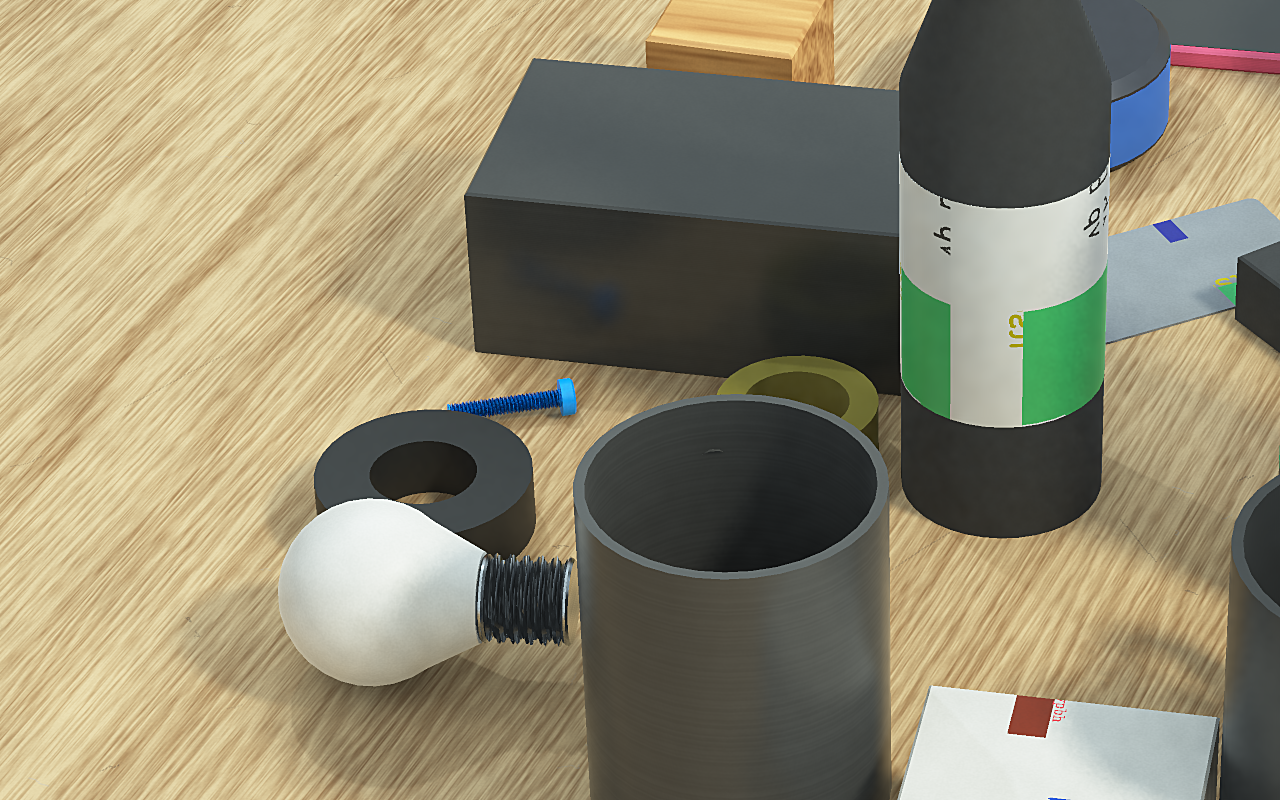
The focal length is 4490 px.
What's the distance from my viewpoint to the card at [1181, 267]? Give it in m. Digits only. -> 1.44
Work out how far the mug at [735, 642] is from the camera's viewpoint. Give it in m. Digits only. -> 1.16
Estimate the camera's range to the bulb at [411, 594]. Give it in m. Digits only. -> 1.25
